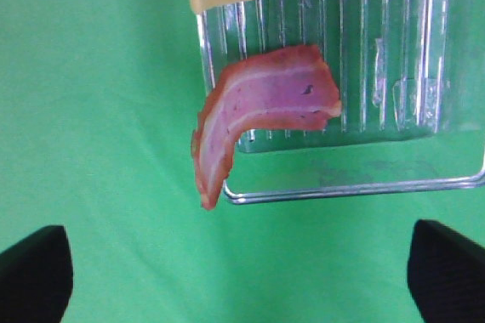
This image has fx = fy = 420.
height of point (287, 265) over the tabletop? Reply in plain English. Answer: Its height is 0.0cm.
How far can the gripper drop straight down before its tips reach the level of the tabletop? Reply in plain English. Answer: The tips are 13.6cm up.
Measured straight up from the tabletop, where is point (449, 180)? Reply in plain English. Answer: It's 4.9cm up.
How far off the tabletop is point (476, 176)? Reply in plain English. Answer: Its height is 4.9cm.
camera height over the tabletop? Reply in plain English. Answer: The camera is at 23.8cm.
